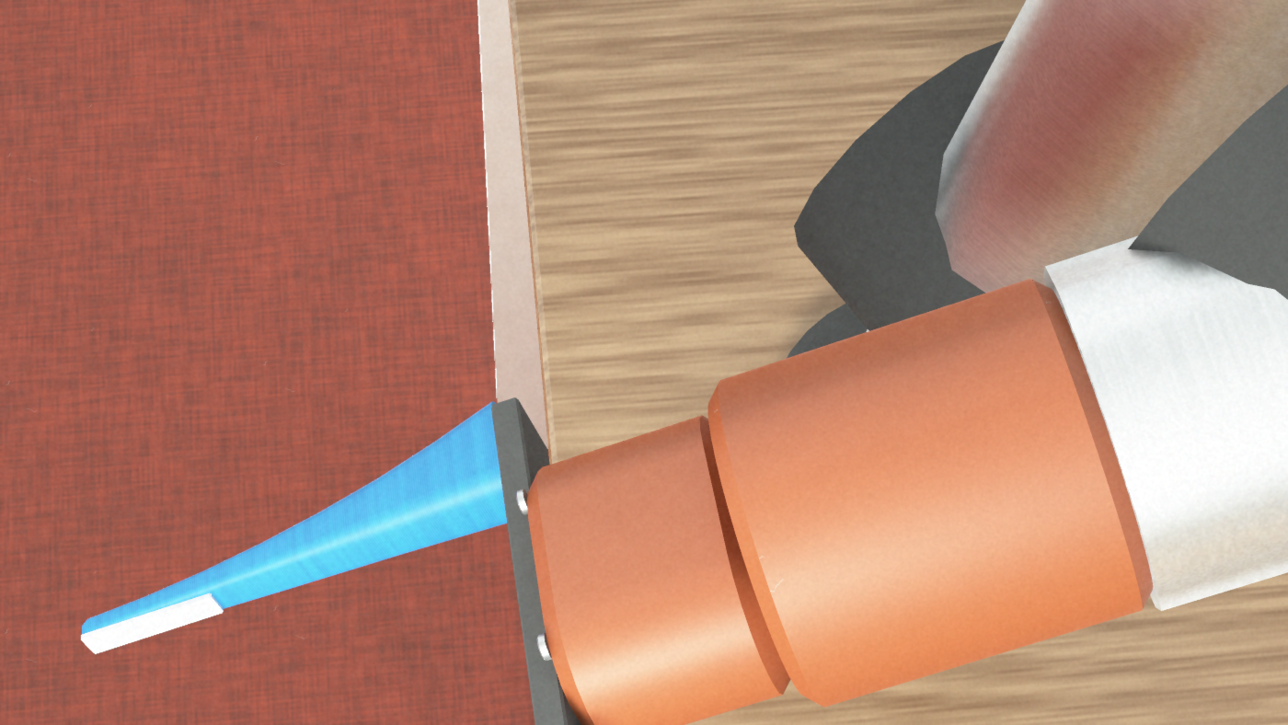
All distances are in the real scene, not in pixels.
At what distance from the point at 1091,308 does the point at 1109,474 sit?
3.0 centimetres

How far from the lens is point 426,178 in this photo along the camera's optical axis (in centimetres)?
163.7

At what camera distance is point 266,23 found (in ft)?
5.511

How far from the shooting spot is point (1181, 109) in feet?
1.613

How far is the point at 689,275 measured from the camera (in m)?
0.811

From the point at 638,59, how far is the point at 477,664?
743 millimetres

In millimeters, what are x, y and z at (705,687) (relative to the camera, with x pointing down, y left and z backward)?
(59, -11, -394)

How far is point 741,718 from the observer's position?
0.751 m

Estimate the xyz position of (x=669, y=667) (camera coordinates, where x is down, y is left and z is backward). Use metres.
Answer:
(0.055, -0.005, -0.391)

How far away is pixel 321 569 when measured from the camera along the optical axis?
0.445 m

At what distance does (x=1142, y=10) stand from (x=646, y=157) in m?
0.371

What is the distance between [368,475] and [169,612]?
3.636ft

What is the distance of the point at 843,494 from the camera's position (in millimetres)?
380

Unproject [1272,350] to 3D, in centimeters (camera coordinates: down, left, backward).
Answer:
(-0.2, -10.7, -36.9)

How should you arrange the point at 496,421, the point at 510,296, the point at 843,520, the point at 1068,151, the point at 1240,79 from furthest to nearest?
the point at 510,296 → the point at 1068,151 → the point at 1240,79 → the point at 496,421 → the point at 843,520

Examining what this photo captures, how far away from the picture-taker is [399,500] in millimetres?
439

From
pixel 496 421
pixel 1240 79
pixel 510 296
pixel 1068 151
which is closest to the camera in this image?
pixel 496 421

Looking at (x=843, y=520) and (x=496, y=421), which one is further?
(x=496, y=421)

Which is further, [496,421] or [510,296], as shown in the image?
[510,296]

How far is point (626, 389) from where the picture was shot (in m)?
0.794

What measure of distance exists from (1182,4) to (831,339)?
0.314 metres

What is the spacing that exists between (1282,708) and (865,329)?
19.7 centimetres

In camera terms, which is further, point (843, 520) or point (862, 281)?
point (862, 281)
